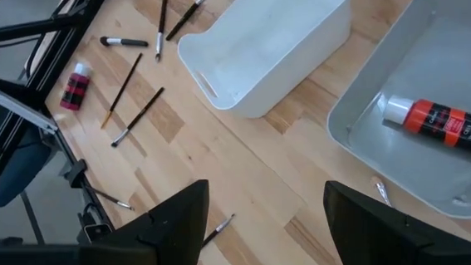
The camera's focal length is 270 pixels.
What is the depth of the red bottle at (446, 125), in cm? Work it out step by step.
Actual size ≈ 3.1 cm
Edges: (441, 141), (452, 108)
Size in pixels = √((452 - 441)² + (141 - 108)²) = 35 px
Distance from the camera = focal length · actual size / size in pixels = 270 · 3.1 / 35 = 23.9 cm
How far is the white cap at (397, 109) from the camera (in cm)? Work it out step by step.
Actual size ≈ 2.5 cm
Edges: (393, 122), (401, 98)
Size in pixels = √((401 - 393)² + (122 - 98)²) = 25 px
Distance from the camera = focal length · actual size / size in pixels = 270 · 2.5 / 25 = 27.0 cm
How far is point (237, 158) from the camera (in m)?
0.385
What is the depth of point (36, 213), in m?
2.101
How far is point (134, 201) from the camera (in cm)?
46.5
